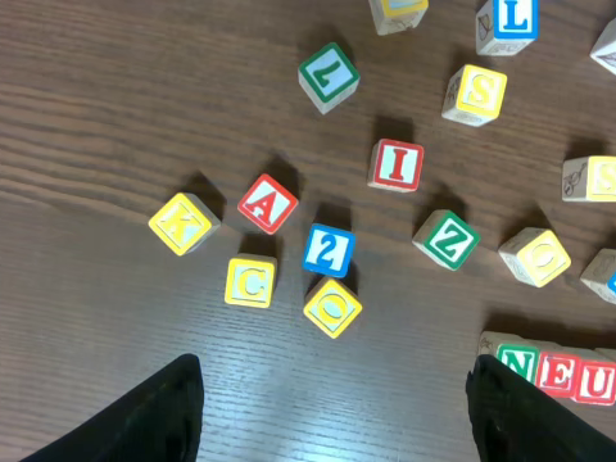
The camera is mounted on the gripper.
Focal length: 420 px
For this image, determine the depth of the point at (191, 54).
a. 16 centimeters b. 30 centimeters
b
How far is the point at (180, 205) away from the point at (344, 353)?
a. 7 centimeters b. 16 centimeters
b
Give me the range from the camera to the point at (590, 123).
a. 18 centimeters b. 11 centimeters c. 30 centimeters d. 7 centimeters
c
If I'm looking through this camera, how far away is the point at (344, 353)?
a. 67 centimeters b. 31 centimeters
b
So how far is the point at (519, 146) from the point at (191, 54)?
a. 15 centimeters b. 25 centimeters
b
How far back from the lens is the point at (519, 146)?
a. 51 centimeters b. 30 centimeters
b
